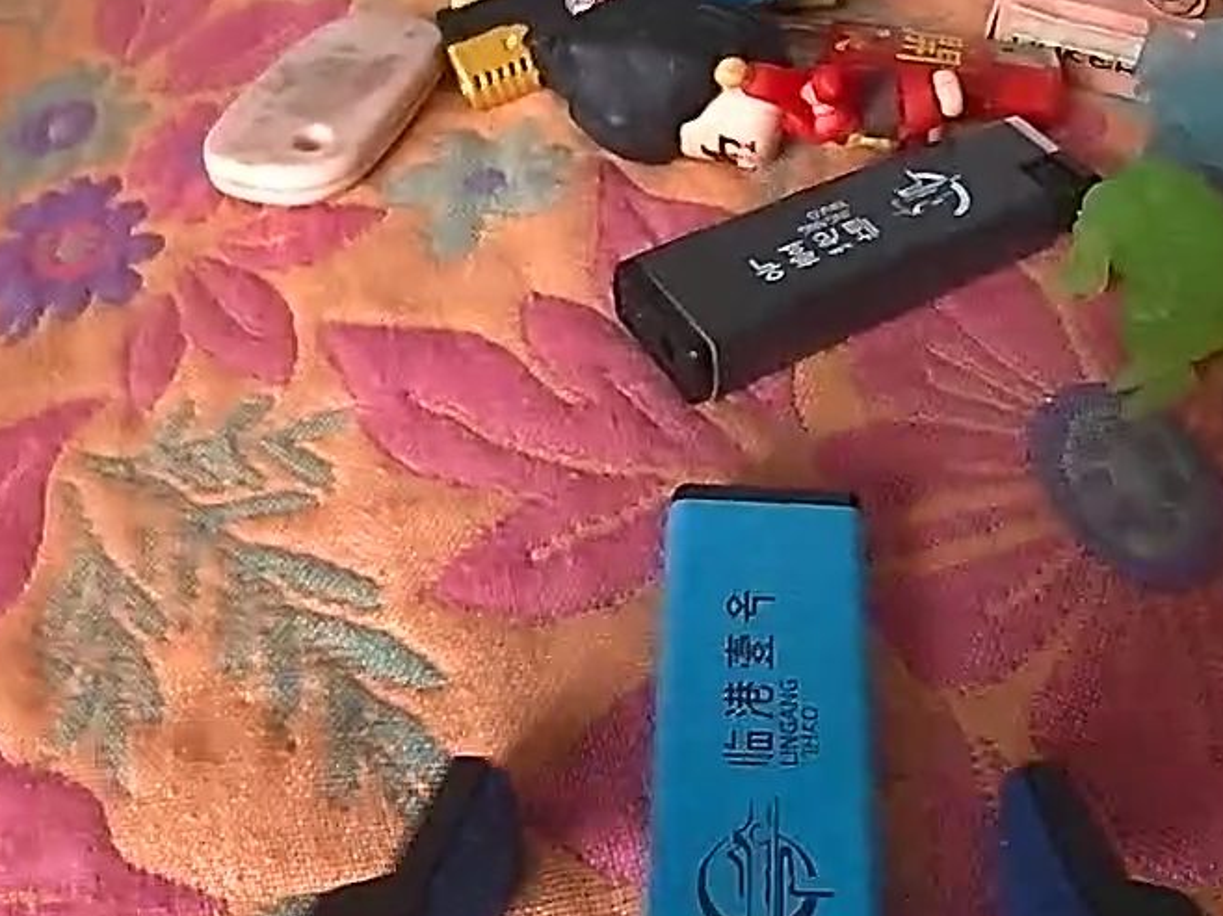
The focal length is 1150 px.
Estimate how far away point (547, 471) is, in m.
0.153
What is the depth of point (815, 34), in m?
0.206
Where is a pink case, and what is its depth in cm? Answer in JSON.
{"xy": [342, 93], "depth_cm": 19.2}
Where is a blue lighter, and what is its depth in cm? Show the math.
Position in the image: (764, 864)
Endpoints: (652, 845), (878, 852)
Apparent size = sqrt((878 - 652)^2 + (852 - 845)^2) = 226 px
True size: about 2.3 cm
Distance = focal length * true size / apparent size = 1150 * 2.3 / 226 = 11.7 cm
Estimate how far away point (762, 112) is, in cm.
18.2
